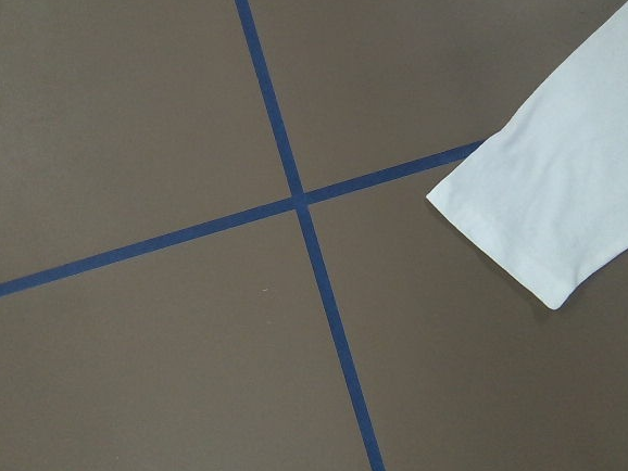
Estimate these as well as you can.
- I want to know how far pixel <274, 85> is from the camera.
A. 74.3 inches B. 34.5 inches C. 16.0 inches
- C. 16.0 inches
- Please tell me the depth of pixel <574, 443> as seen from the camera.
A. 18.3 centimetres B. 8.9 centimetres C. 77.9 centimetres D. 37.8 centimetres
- D. 37.8 centimetres
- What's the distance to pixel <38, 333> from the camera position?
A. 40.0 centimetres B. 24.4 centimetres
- A. 40.0 centimetres
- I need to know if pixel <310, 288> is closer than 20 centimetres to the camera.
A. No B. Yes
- A. No
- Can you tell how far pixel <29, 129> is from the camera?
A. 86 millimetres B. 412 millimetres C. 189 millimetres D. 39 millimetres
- B. 412 millimetres
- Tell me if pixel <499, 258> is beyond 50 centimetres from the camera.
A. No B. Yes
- A. No
